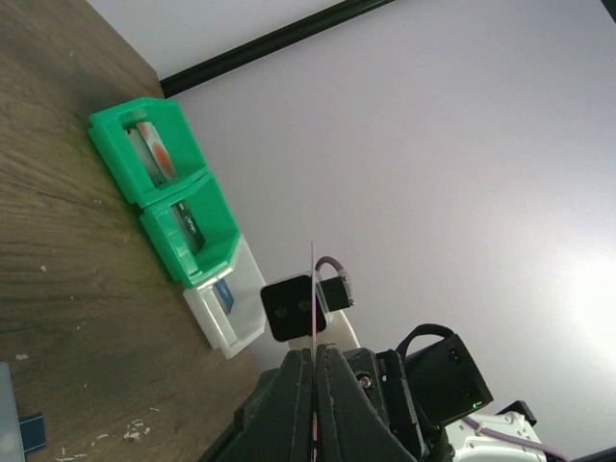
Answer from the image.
From the camera's point of view, is point x=447, y=207 more than 1000 mm away?
[A] Yes
[B] No

[B]

Let me know the depth of point x=475, y=83.
[A] 402 mm
[B] 794 mm
[C] 203 mm

[B]

How much further from the camera does point x=462, y=14 appear to be than point x=345, y=284?
[A] 334 mm
[B] 551 mm
[C] 202 mm

[B]

How far are point x=462, y=14 and point x=522, y=186 from each other?
[A] 1672 mm
[B] 401 mm
[C] 819 mm
[D] 3413 mm

[B]

Tell me how far into the scene point x=423, y=186 sits, measured from the camera.
[A] 779 mm
[B] 307 mm
[C] 489 mm
[D] 1241 mm

[A]

From where this photo was taken, how far away is point x=440, y=300?
[A] 747 mm
[B] 1820 mm
[C] 1166 mm
[D] 479 mm

[A]

i need the depth for point x=522, y=186
[A] 754 mm
[B] 1091 mm
[C] 521 mm
[D] 1578 mm

[A]

